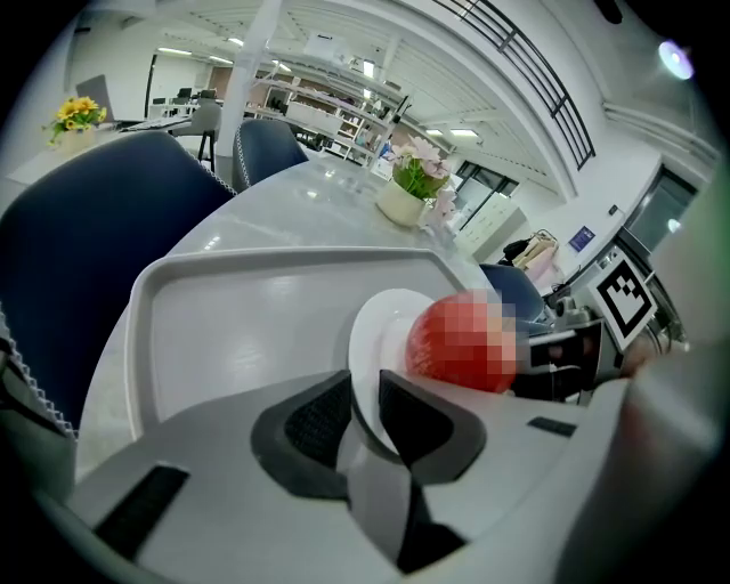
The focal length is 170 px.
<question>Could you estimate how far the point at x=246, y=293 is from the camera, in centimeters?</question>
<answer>12.5cm</answer>
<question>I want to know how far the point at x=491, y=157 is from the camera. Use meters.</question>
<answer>3.333m</answer>
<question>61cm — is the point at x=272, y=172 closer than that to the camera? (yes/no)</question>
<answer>yes</answer>
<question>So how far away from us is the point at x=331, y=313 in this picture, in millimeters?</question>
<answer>151mm</answer>
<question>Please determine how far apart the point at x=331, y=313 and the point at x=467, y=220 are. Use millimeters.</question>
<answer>4785mm</answer>
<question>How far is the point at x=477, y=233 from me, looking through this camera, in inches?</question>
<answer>131.0in</answer>
